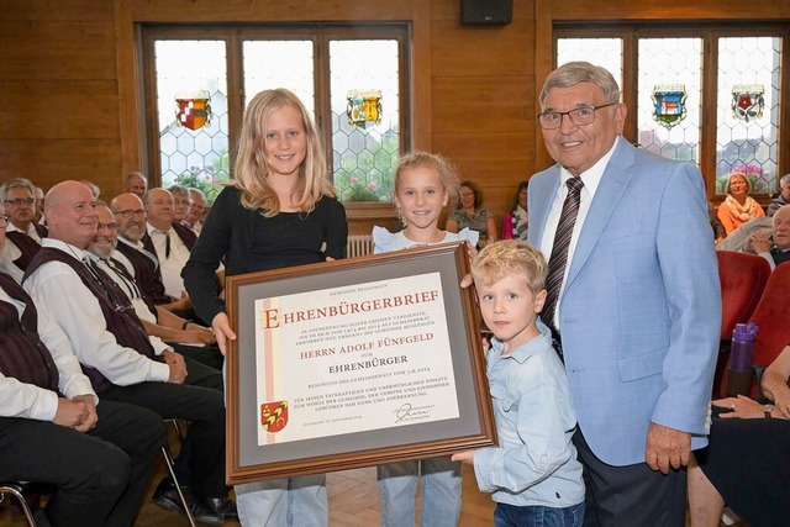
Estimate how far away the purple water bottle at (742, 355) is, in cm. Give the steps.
Edges: (743, 323), (739, 395)
Actual size ≈ 28.9 cm
Apparent size = √((743 - 739)² + (395 - 323)²) = 72 px
Focal length ≈ 760 px
Depth = focal length × actual size / apparent size = 760 × 28.9 / 72 = 305.1 cm
